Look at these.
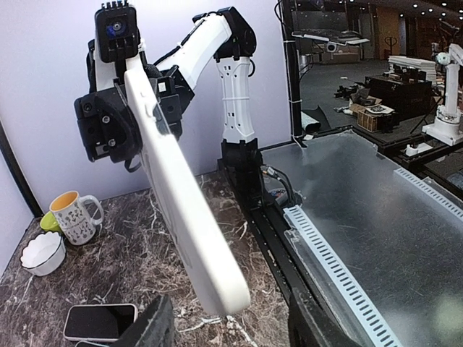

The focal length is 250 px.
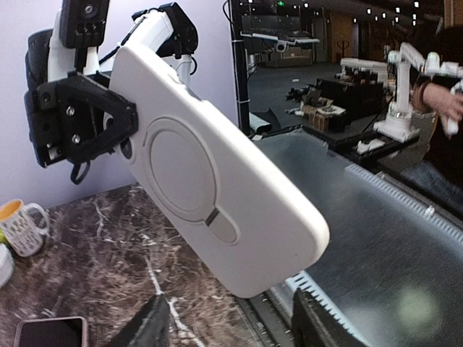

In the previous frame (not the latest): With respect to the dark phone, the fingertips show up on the right side of the frame.
